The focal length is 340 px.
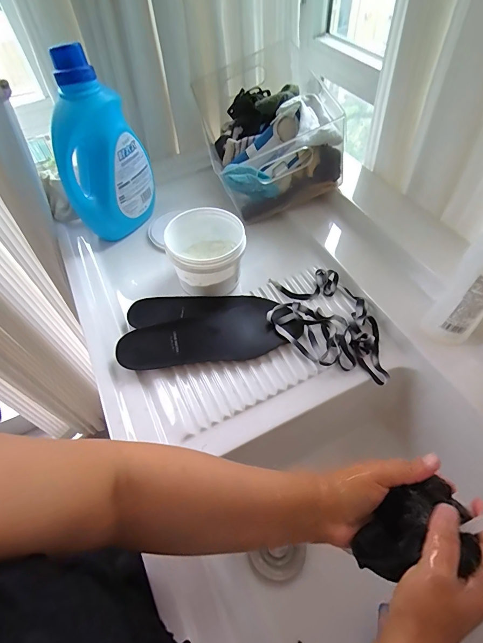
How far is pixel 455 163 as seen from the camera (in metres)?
0.55

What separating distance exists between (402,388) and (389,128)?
45.7cm

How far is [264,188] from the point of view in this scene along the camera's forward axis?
64.0cm

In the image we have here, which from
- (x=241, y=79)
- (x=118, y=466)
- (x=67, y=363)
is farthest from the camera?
(x=67, y=363)

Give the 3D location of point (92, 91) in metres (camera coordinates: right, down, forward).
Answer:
(-0.224, -0.348, 0.520)

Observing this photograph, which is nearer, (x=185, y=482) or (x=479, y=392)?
(x=185, y=482)

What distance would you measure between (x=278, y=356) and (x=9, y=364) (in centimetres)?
74.0

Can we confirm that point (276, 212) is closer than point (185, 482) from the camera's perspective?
No

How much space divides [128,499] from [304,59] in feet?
3.65

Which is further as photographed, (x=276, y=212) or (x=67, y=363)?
(x=67, y=363)

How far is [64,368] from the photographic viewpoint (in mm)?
940

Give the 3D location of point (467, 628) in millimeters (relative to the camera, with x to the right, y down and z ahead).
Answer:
(175, 238, 267)

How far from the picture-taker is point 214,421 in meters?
0.46

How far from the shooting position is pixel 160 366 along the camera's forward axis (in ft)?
1.62

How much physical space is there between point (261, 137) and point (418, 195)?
0.31 metres

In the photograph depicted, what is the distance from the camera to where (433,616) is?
261 millimetres

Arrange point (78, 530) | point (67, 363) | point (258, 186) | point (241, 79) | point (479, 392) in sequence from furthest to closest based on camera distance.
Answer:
point (67, 363) → point (241, 79) → point (258, 186) → point (479, 392) → point (78, 530)

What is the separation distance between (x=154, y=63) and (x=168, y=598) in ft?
2.82

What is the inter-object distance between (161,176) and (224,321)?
533mm

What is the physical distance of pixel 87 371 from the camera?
0.97m

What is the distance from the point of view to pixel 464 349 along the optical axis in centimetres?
50.3

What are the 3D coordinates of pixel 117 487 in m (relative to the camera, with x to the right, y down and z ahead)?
(-0.103, 0.139, 0.287)

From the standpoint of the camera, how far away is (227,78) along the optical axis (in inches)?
30.37
